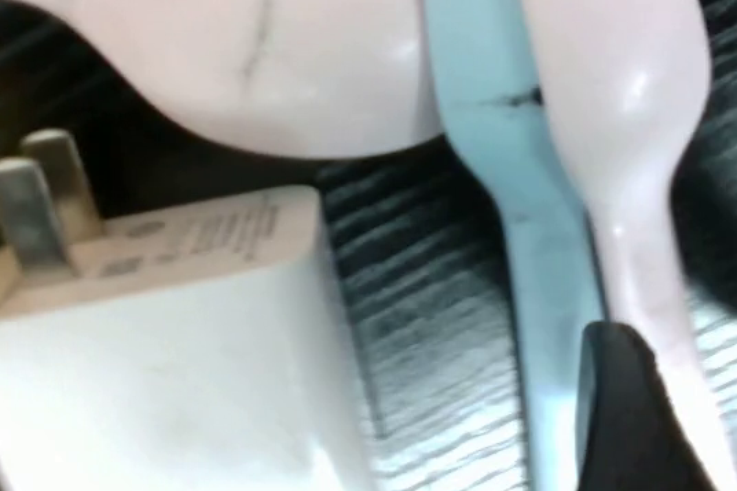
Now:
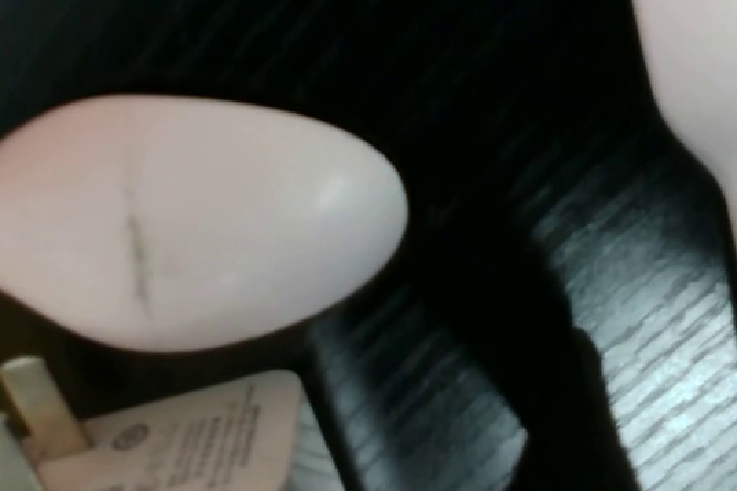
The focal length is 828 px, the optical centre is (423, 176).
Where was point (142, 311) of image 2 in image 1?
[239, 89]
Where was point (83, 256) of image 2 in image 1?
[207, 20]
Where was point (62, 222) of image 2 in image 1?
out of view
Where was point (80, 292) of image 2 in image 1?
[189, 54]
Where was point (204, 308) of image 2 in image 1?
[295, 104]
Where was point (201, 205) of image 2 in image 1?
[331, 6]
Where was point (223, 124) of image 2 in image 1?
out of view
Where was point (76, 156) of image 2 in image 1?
out of view
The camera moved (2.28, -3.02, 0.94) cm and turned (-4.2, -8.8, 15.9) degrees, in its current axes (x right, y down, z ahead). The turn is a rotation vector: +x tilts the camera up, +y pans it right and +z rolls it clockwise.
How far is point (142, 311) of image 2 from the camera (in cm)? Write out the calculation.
Same point in image 1: (239, 89)
Lens distortion: small
Without the rotation = (239, 89) rotated by (4.2, 8.8, -15.9) degrees = (342, 66)
Shift in y = 66 - 311 = -245 px
Pixels from centre = 66 - 176 = -110 px
Depth = (focal length * move down - pixels from centre * move ahead) / shift = (828 * (-3.02) - (-110) * 0.94) / (-245) = (-2500.56 - (-103.4)) / (-245) = -2397.16 / (-245) = 9.8 cm
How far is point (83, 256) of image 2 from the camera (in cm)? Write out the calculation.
Same point in image 1: (207, 20)
Lens distortion: small
Without the rotation = (207, 20) rotated by (4.2, 8.8, -15.9) degrees = (293, 10)
Shift in y = 10 - 256 = -246 px
Pixels from centre = 10 - 176 = -166 px
Depth = (focal length * move down - pixels from centre * move ahead) / shift = (828 * (-3.02) - (-166) * 0.94) / (-246) = (-2500.56 - (-156.04)) / (-246) = -2344.52 / (-246) = 9.5 cm
